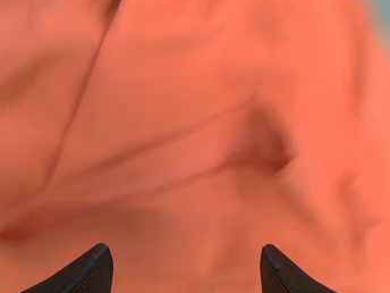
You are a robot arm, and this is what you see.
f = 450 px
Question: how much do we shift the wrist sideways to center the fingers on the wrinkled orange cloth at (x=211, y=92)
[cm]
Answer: The sideways correction needed to align the end effector with the wrinkled orange cloth at (x=211, y=92) is 1.1 cm right.

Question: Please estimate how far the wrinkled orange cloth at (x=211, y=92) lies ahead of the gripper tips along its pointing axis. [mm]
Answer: Projected onto the approach axis, the distance from the fingertips to the wrinkled orange cloth at (x=211, y=92) comes to 94 mm.

